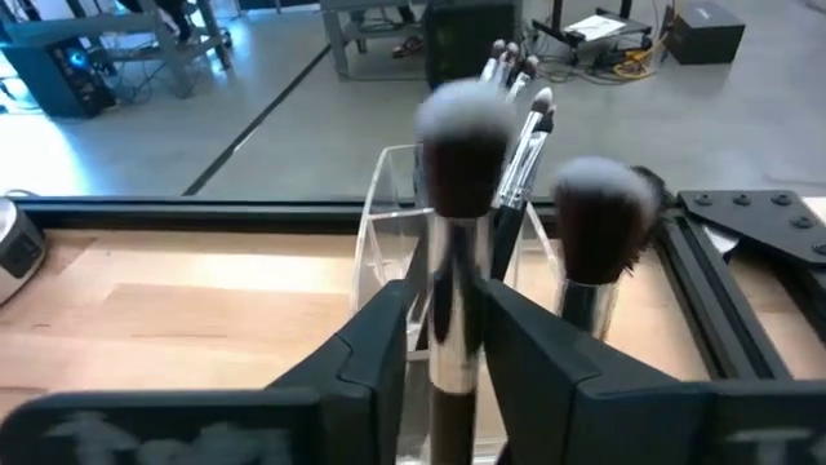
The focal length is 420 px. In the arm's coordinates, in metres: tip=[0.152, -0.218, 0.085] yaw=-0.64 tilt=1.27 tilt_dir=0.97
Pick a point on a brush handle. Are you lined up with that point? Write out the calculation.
Brush handle: pixel (452, 310)
Spot straight below the gripper: (451, 299)
Error right in the picture: about 0.000 m
Error up in the picture: about -0.014 m
Picture right, in the arm's axes = (cos(yaw), sin(yaw)) = (cos(-0.64), sin(-0.64)) = (0.802, -0.597)
Picture up, in the arm's axes = (-sin(yaw), cos(yaw)) = (0.597, 0.802)
Move = error right * picture right + error up * picture up = 0.000 * (0.802, -0.597) + (-0.014) * (0.597, 0.802) = (-0.008, -0.011) m
Goal = tip + move = (0.152, -0.218) + (-0.008, -0.011) = (0.144, -0.229) m
Distance to move = sqrt((-0.008)^2 + (-0.011)^2) = 0.014 m
Lined up (within 0.02 m)? 0.014 < 0.02, so yes
